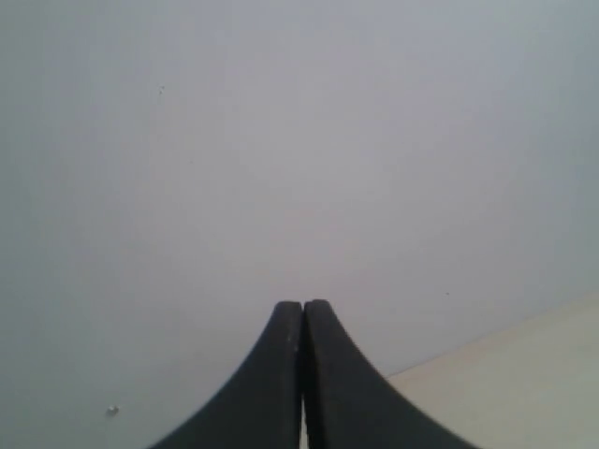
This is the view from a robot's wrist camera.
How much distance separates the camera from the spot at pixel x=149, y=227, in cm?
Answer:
53 centimetres
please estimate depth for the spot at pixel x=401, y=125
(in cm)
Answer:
55 centimetres
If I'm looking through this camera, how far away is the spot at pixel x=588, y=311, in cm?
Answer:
59 centimetres
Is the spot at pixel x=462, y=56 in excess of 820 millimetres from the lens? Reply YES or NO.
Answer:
NO
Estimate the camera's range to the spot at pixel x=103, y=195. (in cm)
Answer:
52 centimetres
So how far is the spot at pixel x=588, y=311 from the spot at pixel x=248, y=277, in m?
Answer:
0.43 metres
